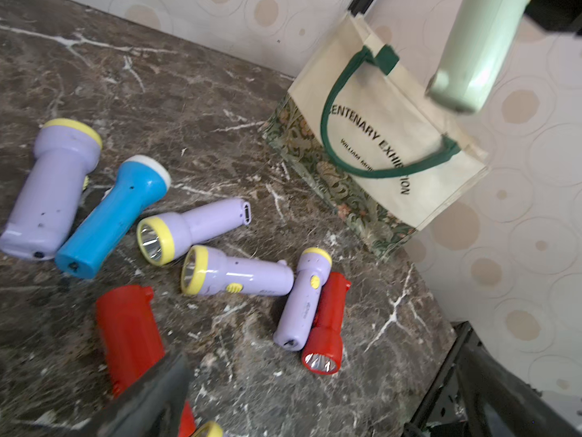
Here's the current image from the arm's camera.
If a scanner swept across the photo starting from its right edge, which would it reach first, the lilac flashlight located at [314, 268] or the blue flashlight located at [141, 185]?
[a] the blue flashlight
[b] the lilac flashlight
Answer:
[b] the lilac flashlight
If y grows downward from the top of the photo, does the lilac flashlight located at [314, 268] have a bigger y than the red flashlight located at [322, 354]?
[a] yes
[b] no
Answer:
[b] no
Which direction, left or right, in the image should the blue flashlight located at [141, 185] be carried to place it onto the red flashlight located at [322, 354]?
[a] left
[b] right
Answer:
[b] right
